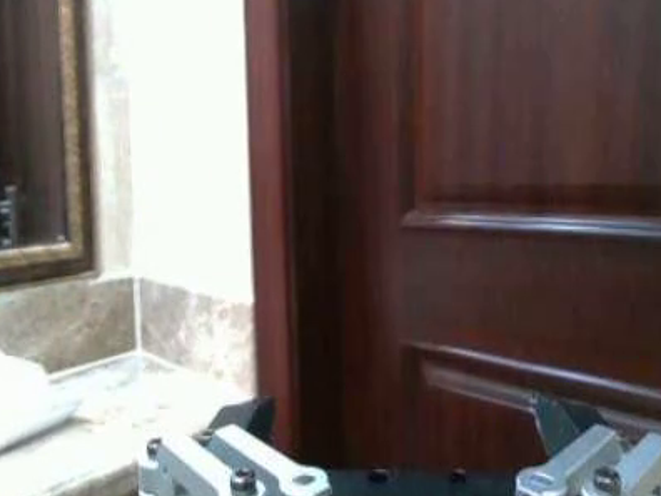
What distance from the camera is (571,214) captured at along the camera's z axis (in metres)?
0.616

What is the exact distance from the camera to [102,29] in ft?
3.452

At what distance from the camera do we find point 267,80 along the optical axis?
0.785 metres

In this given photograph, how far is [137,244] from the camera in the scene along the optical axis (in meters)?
1.104

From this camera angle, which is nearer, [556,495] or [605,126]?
[556,495]

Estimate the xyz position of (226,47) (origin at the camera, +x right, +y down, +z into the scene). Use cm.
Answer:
(-16.9, -24.6, 89.8)

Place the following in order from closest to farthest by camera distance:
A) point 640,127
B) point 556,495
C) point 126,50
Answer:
point 556,495 < point 640,127 < point 126,50

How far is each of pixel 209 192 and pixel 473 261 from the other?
46.8 cm

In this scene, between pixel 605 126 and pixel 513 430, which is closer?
pixel 605 126

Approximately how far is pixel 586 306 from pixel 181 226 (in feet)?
2.283

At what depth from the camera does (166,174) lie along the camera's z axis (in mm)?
1031

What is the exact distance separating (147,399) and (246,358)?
16.2cm

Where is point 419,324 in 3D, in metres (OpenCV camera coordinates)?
(0.130, 0.083, 0.775)

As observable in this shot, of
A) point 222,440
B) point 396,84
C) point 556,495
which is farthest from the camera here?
point 396,84

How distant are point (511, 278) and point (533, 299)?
0.034m

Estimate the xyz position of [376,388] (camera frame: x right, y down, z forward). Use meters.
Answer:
(0.072, 0.162, 0.836)

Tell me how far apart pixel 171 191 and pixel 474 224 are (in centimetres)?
58.3

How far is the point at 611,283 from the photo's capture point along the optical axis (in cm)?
58.9

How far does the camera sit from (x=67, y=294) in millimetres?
1012

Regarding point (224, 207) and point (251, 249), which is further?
point (224, 207)

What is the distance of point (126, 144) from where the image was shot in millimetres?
1097

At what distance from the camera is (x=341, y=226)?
0.858 meters

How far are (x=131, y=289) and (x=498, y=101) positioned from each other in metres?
0.761
